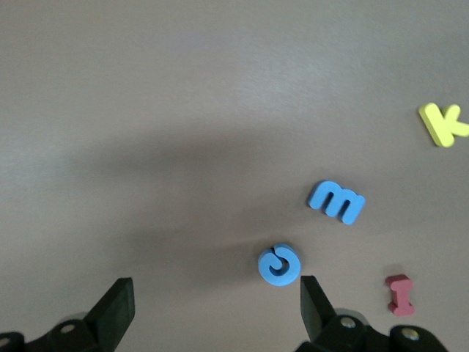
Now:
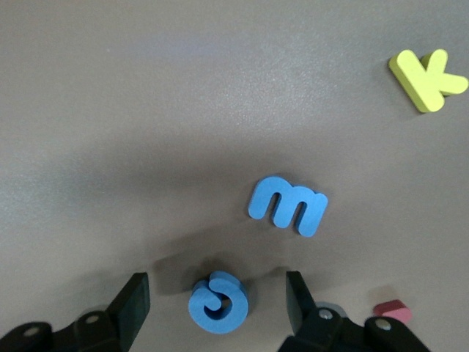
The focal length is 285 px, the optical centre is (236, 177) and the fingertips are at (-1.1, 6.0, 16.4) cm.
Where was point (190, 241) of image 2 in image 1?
[264, 220]
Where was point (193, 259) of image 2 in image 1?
[263, 233]
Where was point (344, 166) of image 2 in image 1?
[378, 178]
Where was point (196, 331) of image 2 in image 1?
[261, 284]
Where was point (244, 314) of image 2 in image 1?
[297, 273]
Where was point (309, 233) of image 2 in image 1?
[348, 222]
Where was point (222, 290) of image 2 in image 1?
[284, 256]
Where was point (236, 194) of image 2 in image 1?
[299, 190]
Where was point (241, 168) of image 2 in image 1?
[304, 171]
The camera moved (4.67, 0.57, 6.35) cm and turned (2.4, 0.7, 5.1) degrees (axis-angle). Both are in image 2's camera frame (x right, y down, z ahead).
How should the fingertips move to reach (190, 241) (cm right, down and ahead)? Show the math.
In image 1: (264, 220)
Lens distortion: small
Corrected for the turn = (264, 220) rotated by (-2.4, -0.7, -5.1) degrees = (265, 230)
Shift in x = 265 - 190 = 75 px
Pixels from centre = 265 - 236 = 29 px
Depth = (focal length * move right - pixels from centre * move ahead) / shift = (285 * 4.67 - 29 * 6.35) / 75 = (1330.95 - 184.15) / 75 = 1146.8 / 75 = 15.3 cm
Right of the camera = (x - centre x) * depth / focal length = (190 - 236) * 15.3 / 285 = -2.5 cm
Down from the camera = (y - centre y) * depth / focal length = (241 - 177) * 15.3 / 285 = 3.4 cm
From the fingertips = (right, down, depth) - fingertips = (-2.5, 3.4, 15.3) - (-1.1, 6.0, 16.4) = (-1.4, -2.6, -1.1) cm
Is that point where the fingertips would close? no
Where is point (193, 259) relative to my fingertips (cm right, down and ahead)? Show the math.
In image 1: (263, 233)
Lens distortion: small
Corrected for the turn = (263, 233) rotated by (-2.4, -0.7, -5.1) degrees = (265, 243)
Shift in x = 265 - 193 = 72 px
Pixels from centre = 265 - 236 = 29 px
Depth = (focal length * move right - pixels from centre * move ahead) / shift = (285 * 4.67 - 29 * 6.35) / 72 = (1330.95 - 184.15) / 72 = 1146.8 / 72 = 15.9 cm
Right of the camera = (x - centre x) * depth / focal length = (193 - 236) * 15.9 / 285 = -2.4 cm
Down from the camera = (y - centre y) * depth / focal length = (259 - 177) * 15.9 / 285 = 4.6 cm
From the fingertips = (right, down, depth) - fingertips = (-2.4, 4.6, 15.9) - (-1.1, 6.0, 16.4) = (-1.3, -1.4, -0.5) cm
Is that point where the fingertips would close? maybe
